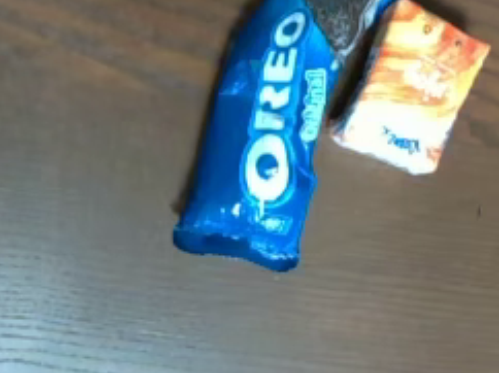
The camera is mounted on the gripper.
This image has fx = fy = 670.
Was the camera aimed too far right to have the orange packet seen at (425, 58) centred?
no
With 12 o'clock as straight ahead, which is closer to the direction of the orange packet seen at (425, 58) for a viewer in front of the camera looking back at it: 3 o'clock or 9 o'clock?
9 o'clock
